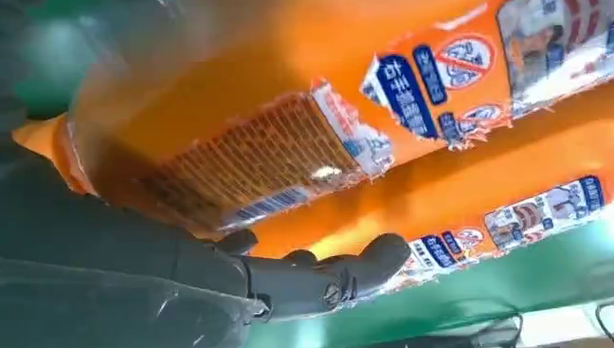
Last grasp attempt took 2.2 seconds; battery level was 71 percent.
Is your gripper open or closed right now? Partly open, fingers slightly curled
What depth would a depth sensor at the camera report for the spot at pixel (221, 231)? 15.2 cm
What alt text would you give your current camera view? A dark robotic hand beside orange containers with tattered printed labels.
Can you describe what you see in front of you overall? Shiny orange bottle-like containers with worn, ragged-edged labels fill much of the view, over a green surface. A dark, jointed robotic hand reaches in from the lower left beside them. Some dark cables and a pale object are visible near the lower right corner.
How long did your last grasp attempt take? My last grasp attempt took 2.2 seconds.
does the spot at pixel (237, 5) sit further than 20 cm away from the lens
True or false? False
Tell me the distance between the camera and the spot at pixel (392, 23). 9.3 cm
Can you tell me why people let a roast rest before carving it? Resting lets the juices settle back into the meat, so less is lost when it is sliced.
Tell me the distance from the viewpoint to the bottle at (357, 49). 9.7 cm
